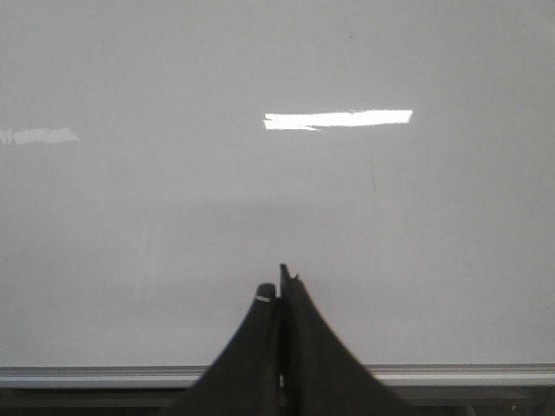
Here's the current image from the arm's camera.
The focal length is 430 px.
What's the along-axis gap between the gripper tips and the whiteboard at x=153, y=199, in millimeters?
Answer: 232 mm
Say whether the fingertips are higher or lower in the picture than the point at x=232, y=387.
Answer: higher
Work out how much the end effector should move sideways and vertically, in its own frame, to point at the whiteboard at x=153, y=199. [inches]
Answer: 4.2 in to the left and 2.1 in down
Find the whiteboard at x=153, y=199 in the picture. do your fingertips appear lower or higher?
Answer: lower
